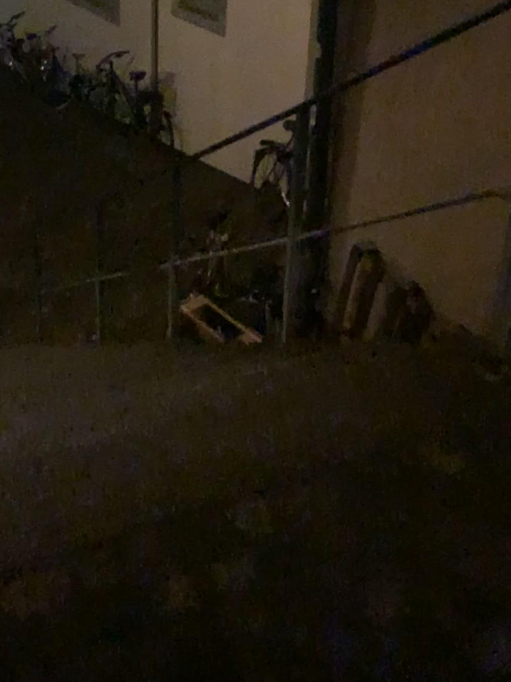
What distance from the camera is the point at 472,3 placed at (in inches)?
158

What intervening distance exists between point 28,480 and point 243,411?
1.89 ft

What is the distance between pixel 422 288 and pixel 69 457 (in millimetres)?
3109

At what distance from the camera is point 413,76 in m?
4.48

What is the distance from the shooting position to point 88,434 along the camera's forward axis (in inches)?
84.9

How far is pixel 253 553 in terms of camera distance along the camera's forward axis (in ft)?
5.91

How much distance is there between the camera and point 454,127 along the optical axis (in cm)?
434

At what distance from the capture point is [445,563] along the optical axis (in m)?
1.81

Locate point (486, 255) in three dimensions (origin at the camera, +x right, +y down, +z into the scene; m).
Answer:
(1.02, -0.38, 4.34)

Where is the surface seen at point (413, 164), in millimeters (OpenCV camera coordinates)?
(760, -852, 4659)

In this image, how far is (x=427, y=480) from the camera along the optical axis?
2.01m

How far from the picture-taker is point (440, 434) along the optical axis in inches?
84.8

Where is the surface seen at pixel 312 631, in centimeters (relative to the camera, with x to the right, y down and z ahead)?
(9, 47, 164)

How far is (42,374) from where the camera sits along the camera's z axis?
368cm
